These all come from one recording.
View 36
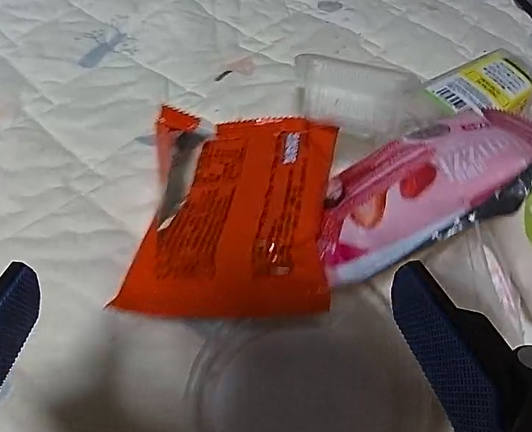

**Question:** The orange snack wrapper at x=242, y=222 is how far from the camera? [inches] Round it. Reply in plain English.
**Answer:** The estimated depth of the orange snack wrapper at x=242, y=222 from the camera is 7 inches.

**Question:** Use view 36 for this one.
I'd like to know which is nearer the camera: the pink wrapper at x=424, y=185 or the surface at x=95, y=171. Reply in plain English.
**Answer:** Comparing the pink wrapper at x=424, y=185 with the surface at x=95, y=171, the nearer to the camera is the pink wrapper at x=424, y=185.

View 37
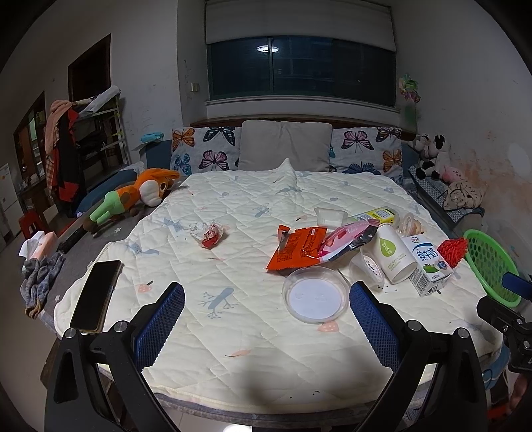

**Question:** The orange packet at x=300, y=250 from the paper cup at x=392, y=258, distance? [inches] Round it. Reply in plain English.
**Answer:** distance from the orange packet at x=300, y=250 to the paper cup at x=392, y=258 is roughly 6 inches

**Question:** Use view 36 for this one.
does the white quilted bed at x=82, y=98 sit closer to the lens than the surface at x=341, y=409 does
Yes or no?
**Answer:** No.

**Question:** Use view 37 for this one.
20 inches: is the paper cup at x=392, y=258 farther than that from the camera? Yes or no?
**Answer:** No.

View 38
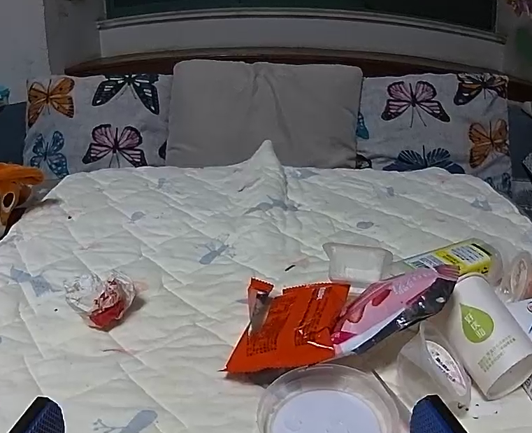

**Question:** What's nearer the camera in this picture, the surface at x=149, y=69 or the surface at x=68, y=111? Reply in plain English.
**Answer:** Of the surface at x=149, y=69 and the surface at x=68, y=111, the camera is closer to the surface at x=68, y=111.

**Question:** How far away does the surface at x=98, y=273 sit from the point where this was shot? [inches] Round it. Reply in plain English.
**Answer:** The surface at x=98, y=273 is at a depth of 18 inches.

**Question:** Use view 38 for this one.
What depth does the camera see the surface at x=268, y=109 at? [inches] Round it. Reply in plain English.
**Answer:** Relative to the camera, the surface at x=268, y=109 sits at a depth of 50 inches.

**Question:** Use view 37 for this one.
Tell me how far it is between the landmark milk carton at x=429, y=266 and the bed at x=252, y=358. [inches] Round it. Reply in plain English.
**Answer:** Measured in 3D, the distance from the landmark milk carton at x=429, y=266 to the bed at x=252, y=358 is 12 inches.

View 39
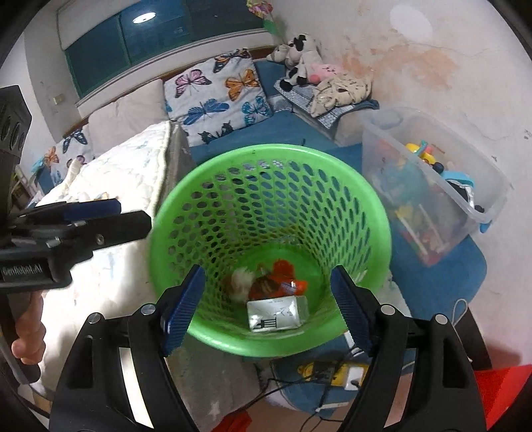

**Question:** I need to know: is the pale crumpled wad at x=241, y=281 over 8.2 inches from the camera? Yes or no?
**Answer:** Yes.

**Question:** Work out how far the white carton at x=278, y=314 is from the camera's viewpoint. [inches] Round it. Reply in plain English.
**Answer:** The white carton at x=278, y=314 sits 9 inches from the camera.

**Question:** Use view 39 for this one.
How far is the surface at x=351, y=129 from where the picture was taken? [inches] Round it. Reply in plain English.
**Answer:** Along the camera's viewing axis, the surface at x=351, y=129 is 30 inches out.

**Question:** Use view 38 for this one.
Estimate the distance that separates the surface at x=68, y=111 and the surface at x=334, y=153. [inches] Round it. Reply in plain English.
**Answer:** Taking depth into account, the surface at x=68, y=111 and the surface at x=334, y=153 are 33 inches apart.

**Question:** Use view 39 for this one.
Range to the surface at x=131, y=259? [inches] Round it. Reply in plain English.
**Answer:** Looking through the camera, the surface at x=131, y=259 is about 8 inches away.

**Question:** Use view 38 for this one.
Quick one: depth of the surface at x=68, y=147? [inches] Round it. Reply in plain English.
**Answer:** The z-distance from the camera to the surface at x=68, y=147 is 50 inches.

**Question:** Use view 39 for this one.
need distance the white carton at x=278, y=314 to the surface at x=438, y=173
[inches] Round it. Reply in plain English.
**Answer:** Straight-line distance, the white carton at x=278, y=314 to the surface at x=438, y=173: 23 inches.

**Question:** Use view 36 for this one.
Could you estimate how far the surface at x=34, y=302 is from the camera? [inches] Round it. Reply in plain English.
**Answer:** Looking through the camera, the surface at x=34, y=302 is about 4 inches away.

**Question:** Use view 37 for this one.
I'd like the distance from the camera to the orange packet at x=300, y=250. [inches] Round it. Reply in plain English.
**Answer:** The camera sees the orange packet at x=300, y=250 at a depth of 12 inches.

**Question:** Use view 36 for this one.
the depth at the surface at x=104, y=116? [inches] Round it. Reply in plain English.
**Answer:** Measured from the camera, the surface at x=104, y=116 is 10 inches away.

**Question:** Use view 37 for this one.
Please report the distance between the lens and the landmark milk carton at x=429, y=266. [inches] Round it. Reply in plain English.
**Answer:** The distance between the lens and the landmark milk carton at x=429, y=266 is 10 inches.

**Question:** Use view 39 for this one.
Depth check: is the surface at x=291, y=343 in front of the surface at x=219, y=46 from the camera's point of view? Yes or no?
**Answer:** Yes.

